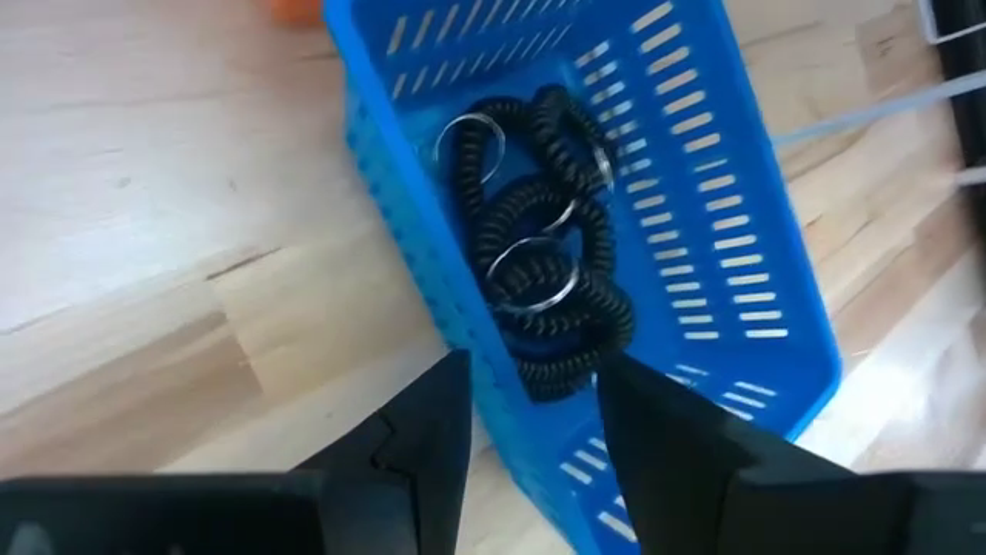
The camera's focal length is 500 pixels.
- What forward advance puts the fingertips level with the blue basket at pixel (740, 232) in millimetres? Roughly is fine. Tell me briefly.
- About 65 mm along the axis.
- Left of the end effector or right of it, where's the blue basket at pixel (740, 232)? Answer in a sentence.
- It's right for the blue basket at pixel (740, 232).
